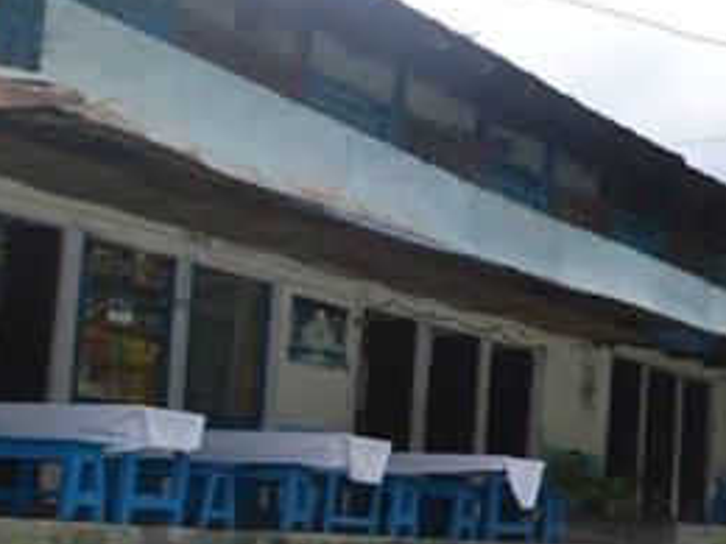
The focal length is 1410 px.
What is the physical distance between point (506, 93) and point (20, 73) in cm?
687

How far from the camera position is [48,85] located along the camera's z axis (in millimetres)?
8599

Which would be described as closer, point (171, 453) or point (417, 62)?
point (171, 453)

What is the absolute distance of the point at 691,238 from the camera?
18.9 metres

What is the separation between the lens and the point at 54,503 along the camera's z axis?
1007 cm

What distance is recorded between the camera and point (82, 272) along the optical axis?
36.0 feet

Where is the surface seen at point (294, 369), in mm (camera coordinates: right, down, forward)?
(-589, 880, 12893)

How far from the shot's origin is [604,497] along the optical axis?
15516 mm

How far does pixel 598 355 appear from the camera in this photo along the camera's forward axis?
1705 centimetres

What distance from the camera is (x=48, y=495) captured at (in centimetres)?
981

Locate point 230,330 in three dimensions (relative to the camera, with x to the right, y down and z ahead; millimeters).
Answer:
(-1095, 508, 12380)

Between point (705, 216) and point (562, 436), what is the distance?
448cm

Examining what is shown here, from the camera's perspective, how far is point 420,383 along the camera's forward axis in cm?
1423

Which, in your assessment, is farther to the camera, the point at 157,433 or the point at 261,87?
the point at 261,87

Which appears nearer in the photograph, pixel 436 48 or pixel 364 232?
pixel 364 232

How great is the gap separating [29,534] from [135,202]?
3280mm

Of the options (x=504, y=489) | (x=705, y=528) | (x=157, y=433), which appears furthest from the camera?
(x=705, y=528)

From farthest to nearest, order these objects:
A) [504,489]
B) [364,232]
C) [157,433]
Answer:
[504,489] → [364,232] → [157,433]

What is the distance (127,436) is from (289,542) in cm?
146

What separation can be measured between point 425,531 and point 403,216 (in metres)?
2.90

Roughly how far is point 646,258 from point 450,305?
2.90 meters

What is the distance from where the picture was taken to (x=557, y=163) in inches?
654

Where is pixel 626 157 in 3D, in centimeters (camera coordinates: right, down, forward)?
(315, -138, 1682)
